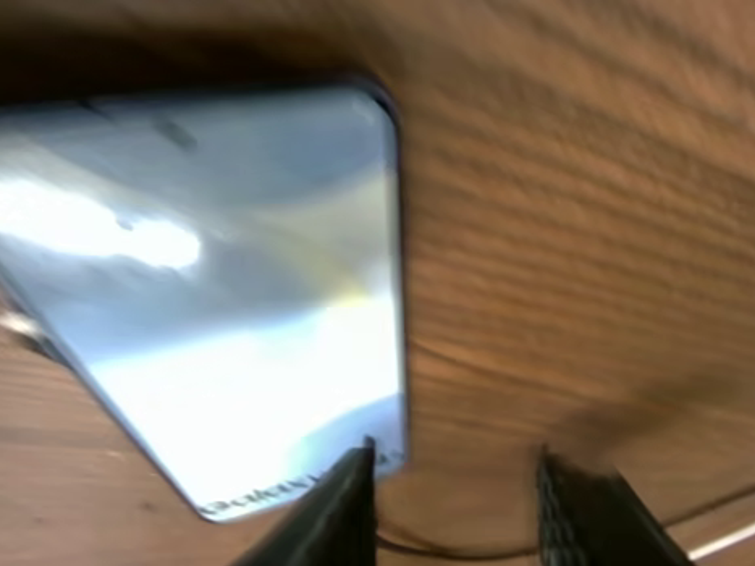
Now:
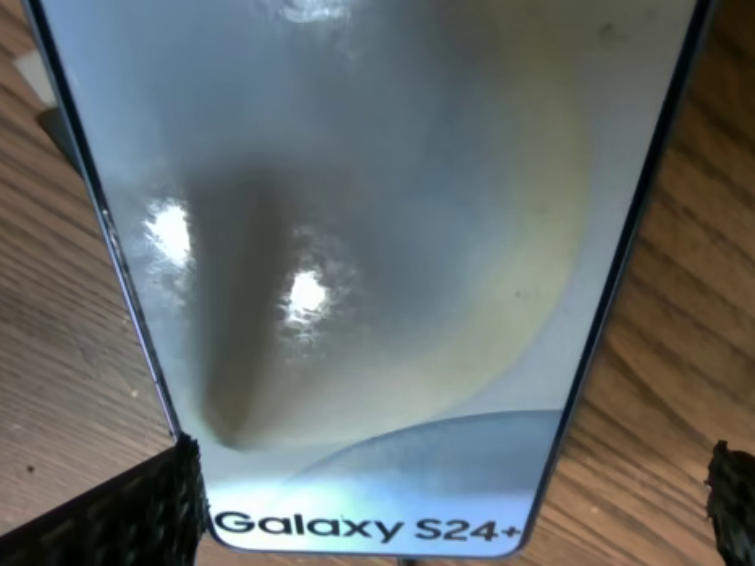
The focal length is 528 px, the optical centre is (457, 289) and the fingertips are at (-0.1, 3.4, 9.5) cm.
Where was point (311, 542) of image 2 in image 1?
[269, 501]
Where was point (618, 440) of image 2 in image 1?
[446, 389]
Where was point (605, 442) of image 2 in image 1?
[439, 391]
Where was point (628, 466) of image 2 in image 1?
[457, 400]
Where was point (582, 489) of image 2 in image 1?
[436, 417]
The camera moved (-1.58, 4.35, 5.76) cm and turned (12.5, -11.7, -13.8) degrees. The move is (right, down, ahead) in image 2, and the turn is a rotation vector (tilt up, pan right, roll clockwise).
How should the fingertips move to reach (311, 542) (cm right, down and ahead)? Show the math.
Same point in image 1: (269, 501)
Lens distortion: small
Without the rotation = (269, 501) rotated by (-12.5, 11.7, 13.8) degrees = (309, 587)
Parallax in y = 587 - 542 = 45 px
Pixels from centre = 587 - 289 = 298 px
Depth = (focal length · move down - pixels from centre · move ahead) / parallax = (528 · 4.35 - 298 · 5.76) / 45 = (2296.8 - 1716.48) / 45 = 580.32 / 45 = 12.9 cm
Right of the camera = (x - centre x) · depth / focal length = (311 - 457) · 12.9 / 528 = -3.6 cm
Down from the camera = (y - centre y) · depth / focal length = (542 - 289) · 12.9 / 528 = 6.2 cm
Offset = (right, down, depth) - fingertips = (-3.6, 6.2, 12.9) - (-0.1, 3.4, 9.5) = (-3.5, 2.8, 3.4) cm
If I closed now, would that point be between the fingertips? no
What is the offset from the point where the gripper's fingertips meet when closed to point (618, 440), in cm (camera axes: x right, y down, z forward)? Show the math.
Same point in image 1: (446, 389)
Lens distortion: small
Without the rotation = (446, 389) rotated by (-12.5, 11.7, 13.8) degrees = (517, 524)
Parallax in x = 517 - 618 = -101 px
Pixels from centre = 517 - 457 = 60 px
Depth = (focal length · move right - pixels from centre · move ahead) / parallax = (528 · (-1.58) - 60 · 5.76) / (-101) = (-834.24 - 345.6) / (-101) = -1179.84 / (-101) = 11.7 cm
Right of the camera = (x - centre x) · depth / focal length = (618 - 457) · 11.7 / 528 = 3.6 cm
Down from the camera = (y - centre y) · depth / focal length = (440 - 289) · 11.7 / 528 = 3.3 cm
Offset = (right, down, depth) - fingertips = (3.6, 3.3, 11.7) - (-0.1, 3.4, 9.5) = (3.7, -0.1, 2.2) cm
If I closed now, would that point be between the fingertips? no
